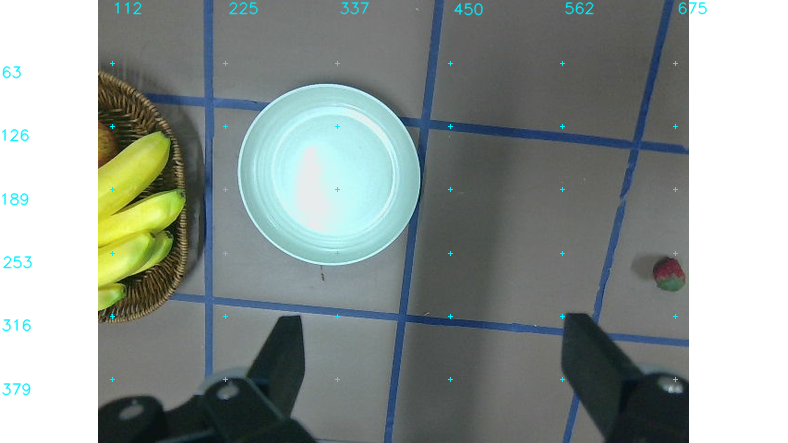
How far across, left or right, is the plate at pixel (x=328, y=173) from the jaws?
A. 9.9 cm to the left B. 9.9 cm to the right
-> A
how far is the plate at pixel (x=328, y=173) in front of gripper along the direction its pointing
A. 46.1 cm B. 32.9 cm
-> B
